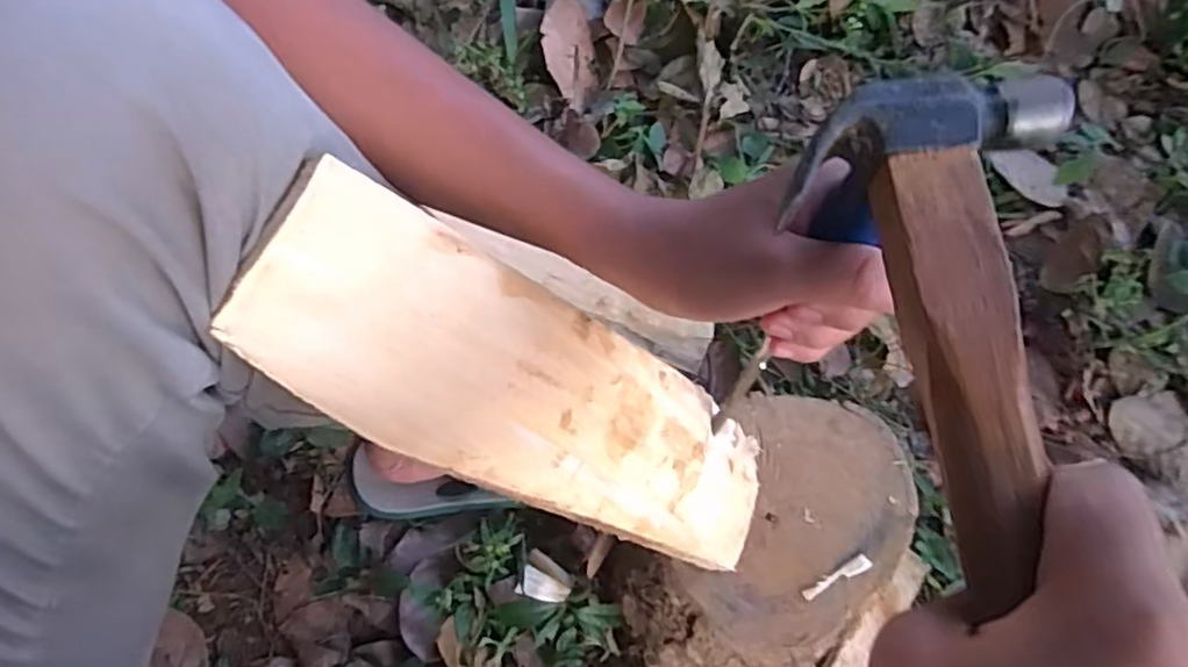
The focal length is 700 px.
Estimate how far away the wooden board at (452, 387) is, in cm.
34.8
